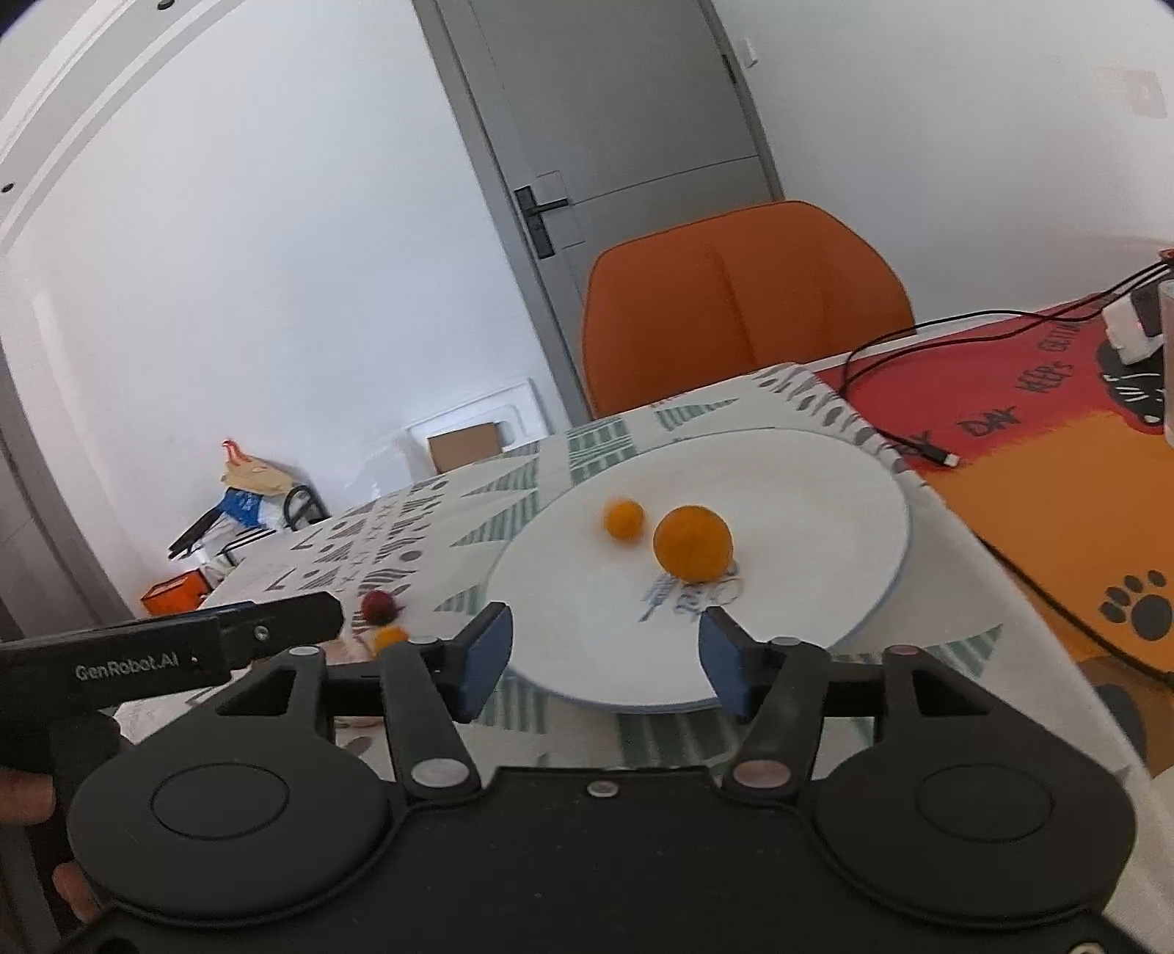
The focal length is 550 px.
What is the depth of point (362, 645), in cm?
30.3
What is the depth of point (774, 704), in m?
0.07
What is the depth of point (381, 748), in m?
0.23
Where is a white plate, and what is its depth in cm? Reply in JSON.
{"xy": [605, 630], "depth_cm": 25.6}
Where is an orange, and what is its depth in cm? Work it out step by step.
Pixel: (690, 541)
Edges: (653, 544), (732, 544)
Size in the image = 732 − 653 = 79 px
Real size ≈ 3.8 cm
Depth = focal length × real size / size in the image = 550 × 3.8 / 79 = 26.5 cm
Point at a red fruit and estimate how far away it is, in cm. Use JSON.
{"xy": [376, 607], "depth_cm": 33.0}
